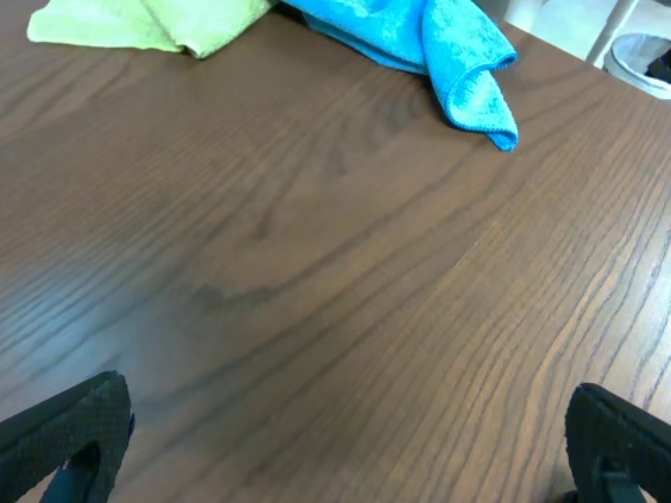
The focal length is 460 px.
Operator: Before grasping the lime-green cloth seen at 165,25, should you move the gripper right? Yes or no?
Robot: no
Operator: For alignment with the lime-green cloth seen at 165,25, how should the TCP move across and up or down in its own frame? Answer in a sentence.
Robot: Aligning the claw with the lime-green cloth seen at 165,25 in the gripper's own frame takes 14.8cm to the left and 8.5cm up.
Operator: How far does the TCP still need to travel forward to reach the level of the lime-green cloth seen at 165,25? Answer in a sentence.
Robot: The lime-green cloth seen at 165,25 lies ahead of the gripper tips, along the gripper axis, by 33.0cm.
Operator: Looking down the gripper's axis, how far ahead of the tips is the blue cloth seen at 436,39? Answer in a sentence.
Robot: In the pointing direction, the distance still to close between the jaws and the blue cloth seen at 436,39 is 30.8cm.
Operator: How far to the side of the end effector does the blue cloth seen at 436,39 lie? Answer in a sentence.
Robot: In the left-right direction, the blue cloth seen at 436,39 is displaced from the claw by 6.6cm to the right.
